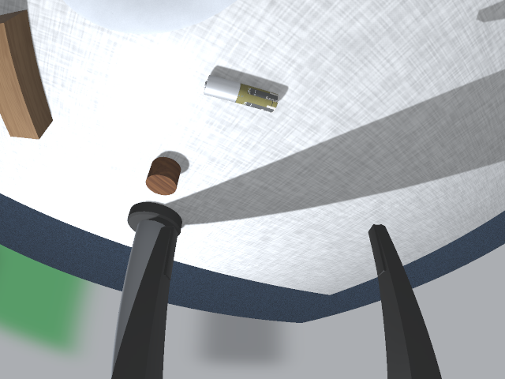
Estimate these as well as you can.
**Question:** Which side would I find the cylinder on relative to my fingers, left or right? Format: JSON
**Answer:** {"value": "left"}

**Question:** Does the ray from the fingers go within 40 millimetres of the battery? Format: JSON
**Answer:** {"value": true}

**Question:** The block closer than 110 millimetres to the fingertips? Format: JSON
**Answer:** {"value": false}

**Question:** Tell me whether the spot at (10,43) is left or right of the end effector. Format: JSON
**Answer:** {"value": "left"}

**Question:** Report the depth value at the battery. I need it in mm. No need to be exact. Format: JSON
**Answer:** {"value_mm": 215}

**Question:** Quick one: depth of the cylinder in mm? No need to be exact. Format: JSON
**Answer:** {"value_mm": 284}

